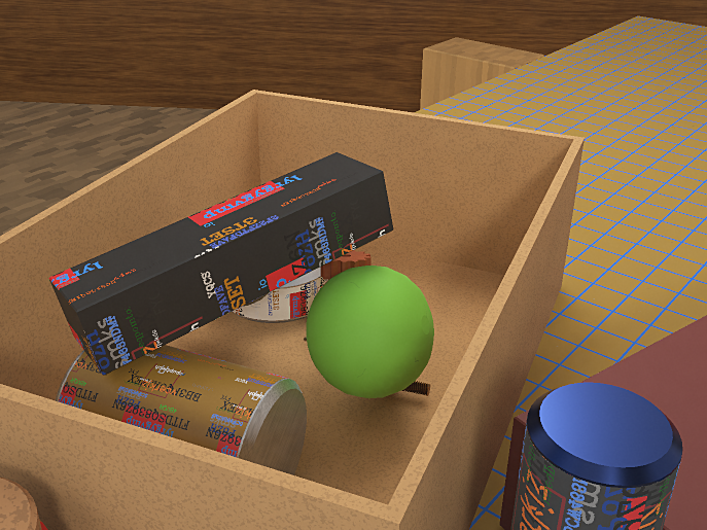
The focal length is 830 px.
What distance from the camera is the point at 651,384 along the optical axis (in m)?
0.41

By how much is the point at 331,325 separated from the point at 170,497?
0.527 feet

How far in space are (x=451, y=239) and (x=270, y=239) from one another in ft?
0.82

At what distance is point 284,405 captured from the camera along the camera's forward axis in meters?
0.40

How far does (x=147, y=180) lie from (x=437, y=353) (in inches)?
8.71

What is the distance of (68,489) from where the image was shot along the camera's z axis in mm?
330

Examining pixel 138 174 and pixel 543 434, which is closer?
pixel 543 434

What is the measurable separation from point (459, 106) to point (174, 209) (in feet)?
1.70

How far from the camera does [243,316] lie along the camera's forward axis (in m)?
0.57

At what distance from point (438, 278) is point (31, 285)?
0.987 ft

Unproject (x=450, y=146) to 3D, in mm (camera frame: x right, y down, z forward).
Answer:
(71, -87, 607)

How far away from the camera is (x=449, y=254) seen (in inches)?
25.57

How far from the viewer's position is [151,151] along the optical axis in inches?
21.25

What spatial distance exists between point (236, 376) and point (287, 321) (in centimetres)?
17.4

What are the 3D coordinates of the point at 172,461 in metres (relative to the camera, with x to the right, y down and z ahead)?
(-0.065, 0.070, 0.296)

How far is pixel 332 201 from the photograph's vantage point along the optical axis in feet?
1.44

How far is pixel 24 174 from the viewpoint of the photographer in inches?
102.92

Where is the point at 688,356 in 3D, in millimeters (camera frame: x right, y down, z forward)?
(175, 48, 430)

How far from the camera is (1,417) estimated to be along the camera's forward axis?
0.33 m
